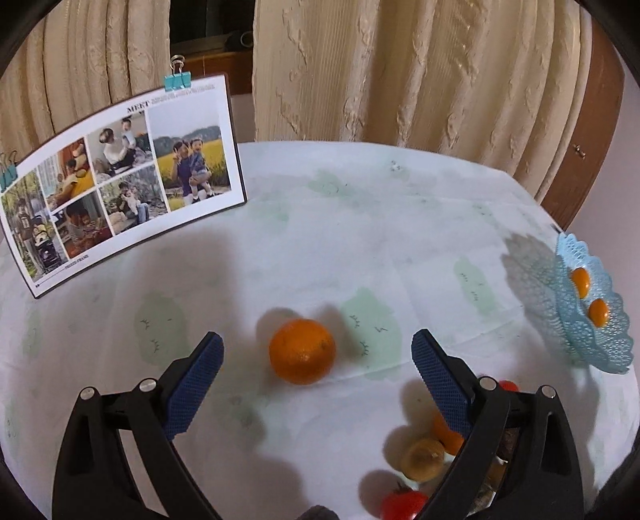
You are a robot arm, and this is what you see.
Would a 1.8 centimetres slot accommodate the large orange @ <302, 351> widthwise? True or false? false
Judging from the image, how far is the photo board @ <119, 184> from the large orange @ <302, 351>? 21.5 centimetres
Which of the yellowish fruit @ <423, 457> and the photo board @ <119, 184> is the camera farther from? the photo board
